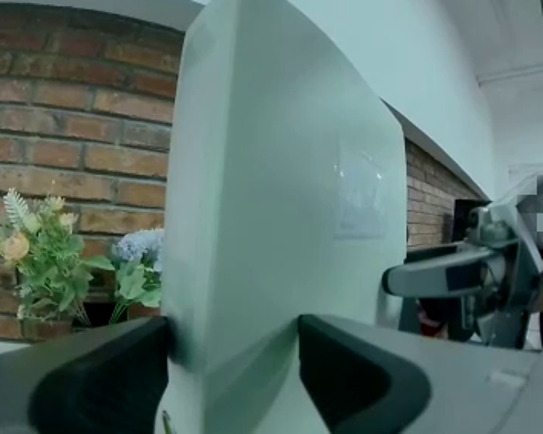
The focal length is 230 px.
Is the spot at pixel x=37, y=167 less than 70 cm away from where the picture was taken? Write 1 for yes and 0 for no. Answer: 1
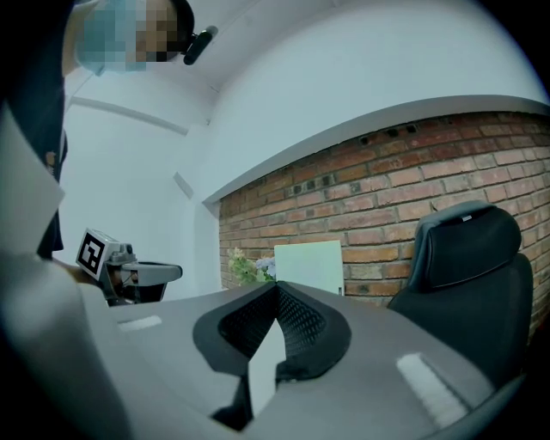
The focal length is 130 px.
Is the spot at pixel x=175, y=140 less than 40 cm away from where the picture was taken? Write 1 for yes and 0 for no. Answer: 0
